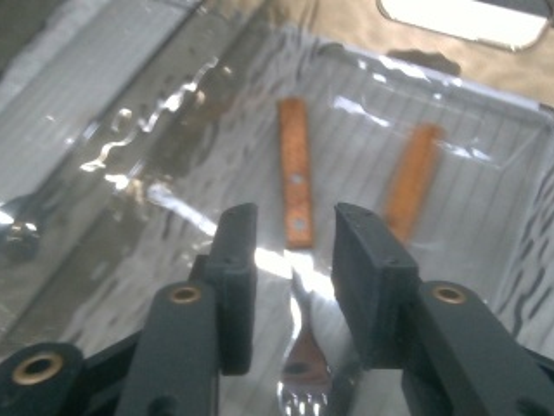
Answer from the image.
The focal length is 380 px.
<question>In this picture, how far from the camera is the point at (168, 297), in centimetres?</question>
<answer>About 7.0 centimetres.</answer>
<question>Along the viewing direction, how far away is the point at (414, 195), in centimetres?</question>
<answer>Maybe 19.9 centimetres.</answer>
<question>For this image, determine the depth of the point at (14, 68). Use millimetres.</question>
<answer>About 263 millimetres from the camera.</answer>
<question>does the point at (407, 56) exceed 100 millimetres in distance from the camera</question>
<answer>Yes.</answer>
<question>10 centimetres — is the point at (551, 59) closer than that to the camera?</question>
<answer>No.</answer>
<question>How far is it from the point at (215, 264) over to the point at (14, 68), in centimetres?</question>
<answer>About 28.1 centimetres.</answer>
